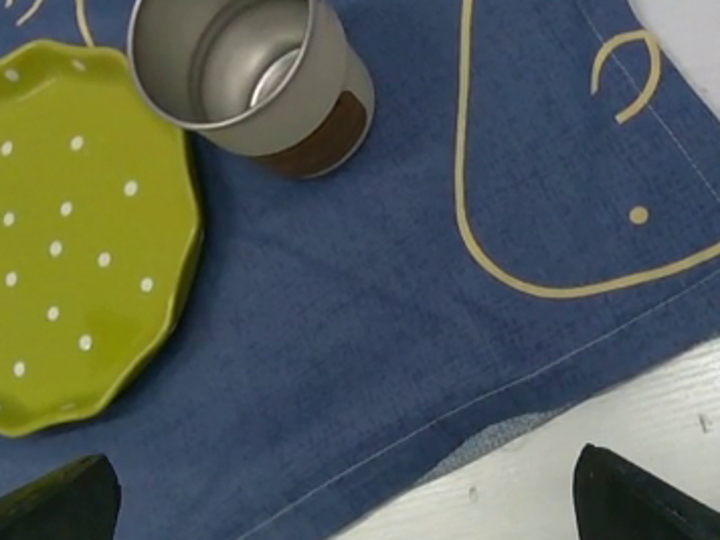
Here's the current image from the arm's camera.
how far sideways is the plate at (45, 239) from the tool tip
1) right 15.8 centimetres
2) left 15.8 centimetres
2
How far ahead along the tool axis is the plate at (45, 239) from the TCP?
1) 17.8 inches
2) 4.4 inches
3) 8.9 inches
3
